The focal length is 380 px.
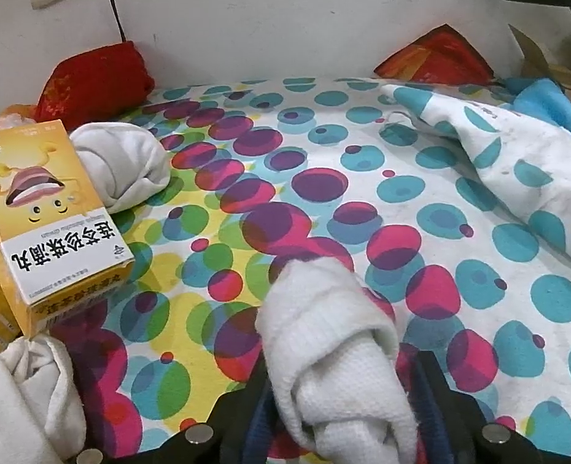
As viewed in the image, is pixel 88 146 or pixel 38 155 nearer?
pixel 38 155

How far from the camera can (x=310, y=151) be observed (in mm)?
209

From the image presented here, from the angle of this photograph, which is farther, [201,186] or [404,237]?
[201,186]

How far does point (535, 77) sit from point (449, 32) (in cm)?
7.6

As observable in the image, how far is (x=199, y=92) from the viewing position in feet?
0.944

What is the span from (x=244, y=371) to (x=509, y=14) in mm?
311

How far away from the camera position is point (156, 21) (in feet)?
0.846

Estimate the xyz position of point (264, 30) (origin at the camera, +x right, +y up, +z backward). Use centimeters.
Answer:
(-2.2, 15.7, -26.3)

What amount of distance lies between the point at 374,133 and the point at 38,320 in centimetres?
19.9

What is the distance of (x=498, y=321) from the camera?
121 mm

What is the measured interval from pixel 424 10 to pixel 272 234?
21.6 cm

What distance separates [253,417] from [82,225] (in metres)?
0.093

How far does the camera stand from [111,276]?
0.126m

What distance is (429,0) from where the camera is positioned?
0.760 ft

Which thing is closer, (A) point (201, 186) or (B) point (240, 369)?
(B) point (240, 369)

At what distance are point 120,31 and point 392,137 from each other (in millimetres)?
241

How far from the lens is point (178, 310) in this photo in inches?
5.66

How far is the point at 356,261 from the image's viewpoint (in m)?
0.150

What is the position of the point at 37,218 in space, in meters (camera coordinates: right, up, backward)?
(-0.092, 0.007, -0.116)

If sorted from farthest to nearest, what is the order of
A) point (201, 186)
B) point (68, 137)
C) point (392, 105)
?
point (392, 105) > point (201, 186) > point (68, 137)

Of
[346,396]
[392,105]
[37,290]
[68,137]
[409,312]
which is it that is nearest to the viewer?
[346,396]

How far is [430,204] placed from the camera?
167mm

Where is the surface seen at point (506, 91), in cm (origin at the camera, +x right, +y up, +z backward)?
(17.0, 11.7, -24.5)
